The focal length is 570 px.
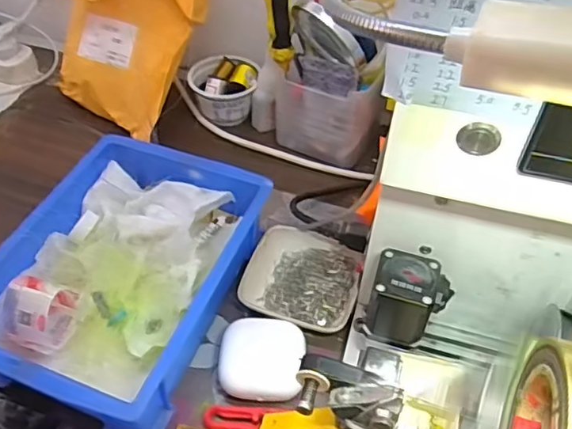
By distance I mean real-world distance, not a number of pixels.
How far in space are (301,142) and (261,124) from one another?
0.062 meters

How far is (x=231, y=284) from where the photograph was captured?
1.670ft

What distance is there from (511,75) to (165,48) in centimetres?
54.6

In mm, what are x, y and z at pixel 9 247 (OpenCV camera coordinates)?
(-222, 26, 450)

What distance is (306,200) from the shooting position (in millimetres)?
601

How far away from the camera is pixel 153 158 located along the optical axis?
542mm

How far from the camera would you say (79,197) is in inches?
20.37

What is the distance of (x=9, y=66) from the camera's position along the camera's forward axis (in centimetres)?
71.3

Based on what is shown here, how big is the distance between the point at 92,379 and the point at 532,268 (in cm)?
32.9

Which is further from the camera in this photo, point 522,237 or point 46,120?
point 46,120

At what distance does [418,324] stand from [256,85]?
1.142 ft

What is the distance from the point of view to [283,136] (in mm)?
654

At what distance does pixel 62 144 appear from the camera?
2.165 feet

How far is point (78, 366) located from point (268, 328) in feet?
0.495

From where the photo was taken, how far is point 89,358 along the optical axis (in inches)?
17.38

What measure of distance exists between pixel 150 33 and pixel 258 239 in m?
0.279

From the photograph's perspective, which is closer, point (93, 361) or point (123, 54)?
point (93, 361)

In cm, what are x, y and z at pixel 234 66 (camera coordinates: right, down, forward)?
(-6.2, -17.6, 68.0)

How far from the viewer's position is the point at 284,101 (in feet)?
2.033

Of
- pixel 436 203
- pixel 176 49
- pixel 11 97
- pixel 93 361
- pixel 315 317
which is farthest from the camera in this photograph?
pixel 11 97

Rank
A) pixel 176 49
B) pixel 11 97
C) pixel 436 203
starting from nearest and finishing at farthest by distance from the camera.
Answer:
pixel 436 203
pixel 176 49
pixel 11 97

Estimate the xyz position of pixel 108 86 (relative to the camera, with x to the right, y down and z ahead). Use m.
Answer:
(-0.204, -0.147, 0.649)

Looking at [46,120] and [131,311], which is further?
[46,120]
